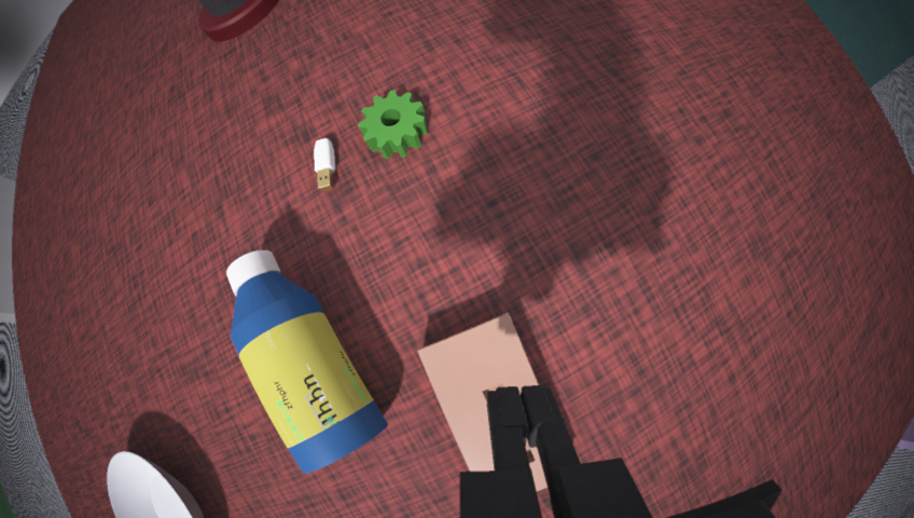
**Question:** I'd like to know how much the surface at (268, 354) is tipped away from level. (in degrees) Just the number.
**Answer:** 7

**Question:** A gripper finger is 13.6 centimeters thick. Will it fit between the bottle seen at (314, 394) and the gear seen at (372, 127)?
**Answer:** no

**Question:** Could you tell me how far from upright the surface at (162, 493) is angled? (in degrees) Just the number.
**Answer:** 90

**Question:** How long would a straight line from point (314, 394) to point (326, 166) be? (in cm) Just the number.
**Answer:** 13.2

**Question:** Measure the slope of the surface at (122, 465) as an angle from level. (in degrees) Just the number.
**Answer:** 54

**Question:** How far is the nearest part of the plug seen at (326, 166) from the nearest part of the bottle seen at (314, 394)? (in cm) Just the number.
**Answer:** 4.8

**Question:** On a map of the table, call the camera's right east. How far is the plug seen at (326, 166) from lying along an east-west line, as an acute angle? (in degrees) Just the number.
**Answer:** 80

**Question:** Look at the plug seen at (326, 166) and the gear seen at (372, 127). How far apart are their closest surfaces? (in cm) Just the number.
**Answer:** 2.2

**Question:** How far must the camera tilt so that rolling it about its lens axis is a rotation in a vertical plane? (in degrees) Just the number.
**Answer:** 80

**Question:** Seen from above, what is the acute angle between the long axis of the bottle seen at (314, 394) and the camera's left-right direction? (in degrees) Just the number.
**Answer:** 58

